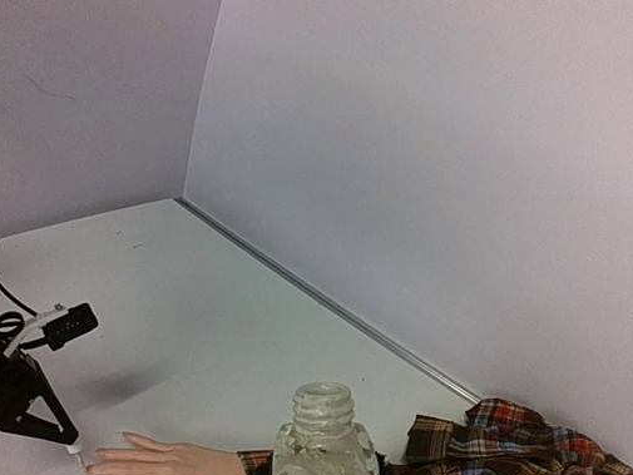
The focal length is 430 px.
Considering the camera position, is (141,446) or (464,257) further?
(464,257)

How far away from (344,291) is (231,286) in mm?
213

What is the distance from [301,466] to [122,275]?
71.1 centimetres

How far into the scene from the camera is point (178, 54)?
0.852 metres

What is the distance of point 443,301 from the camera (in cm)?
69.6

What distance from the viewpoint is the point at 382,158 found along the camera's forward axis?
71.1cm

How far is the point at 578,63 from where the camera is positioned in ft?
1.614

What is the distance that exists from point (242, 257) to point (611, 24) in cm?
76.7

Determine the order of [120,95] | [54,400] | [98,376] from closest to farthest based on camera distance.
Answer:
1. [54,400]
2. [98,376]
3. [120,95]

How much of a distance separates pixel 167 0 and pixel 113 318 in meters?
0.628

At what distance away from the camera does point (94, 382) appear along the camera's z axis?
1.603 feet

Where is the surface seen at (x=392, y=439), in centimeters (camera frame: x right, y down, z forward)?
(10.5, 27.7, 54.4)

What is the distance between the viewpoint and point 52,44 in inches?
24.39

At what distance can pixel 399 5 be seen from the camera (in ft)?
2.072

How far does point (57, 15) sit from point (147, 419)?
67.5cm

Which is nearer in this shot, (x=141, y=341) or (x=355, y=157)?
(x=141, y=341)

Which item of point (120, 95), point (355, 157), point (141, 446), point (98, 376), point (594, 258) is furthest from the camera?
point (120, 95)

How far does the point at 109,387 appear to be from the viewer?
0.491 m

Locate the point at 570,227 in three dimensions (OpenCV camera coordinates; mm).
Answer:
(364, -18, 547)

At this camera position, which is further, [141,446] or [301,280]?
[301,280]

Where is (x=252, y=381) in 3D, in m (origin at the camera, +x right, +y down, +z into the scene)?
(-0.091, 0.202, 0.579)

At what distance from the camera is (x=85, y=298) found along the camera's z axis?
24.48 inches

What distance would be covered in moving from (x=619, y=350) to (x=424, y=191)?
40.3cm
